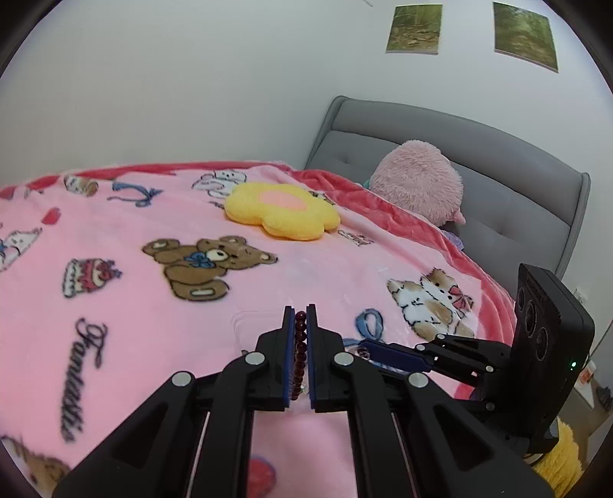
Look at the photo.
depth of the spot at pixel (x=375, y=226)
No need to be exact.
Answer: 0.67 m
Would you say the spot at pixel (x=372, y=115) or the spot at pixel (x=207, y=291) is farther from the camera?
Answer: the spot at pixel (x=372, y=115)
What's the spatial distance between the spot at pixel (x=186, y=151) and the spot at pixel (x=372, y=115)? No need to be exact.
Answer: 1.04 m
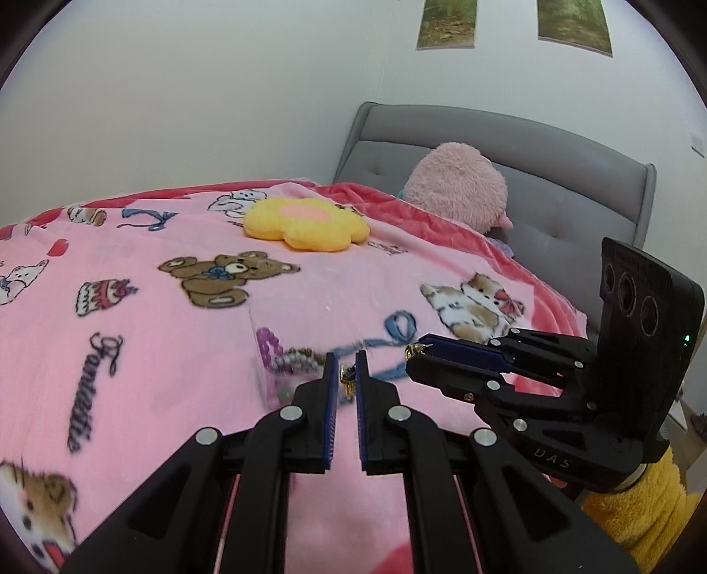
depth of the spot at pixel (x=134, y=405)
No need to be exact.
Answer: 0.17 m
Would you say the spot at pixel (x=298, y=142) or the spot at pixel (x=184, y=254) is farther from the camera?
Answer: the spot at pixel (x=298, y=142)
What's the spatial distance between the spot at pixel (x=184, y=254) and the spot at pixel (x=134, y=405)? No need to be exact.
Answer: 0.34 m
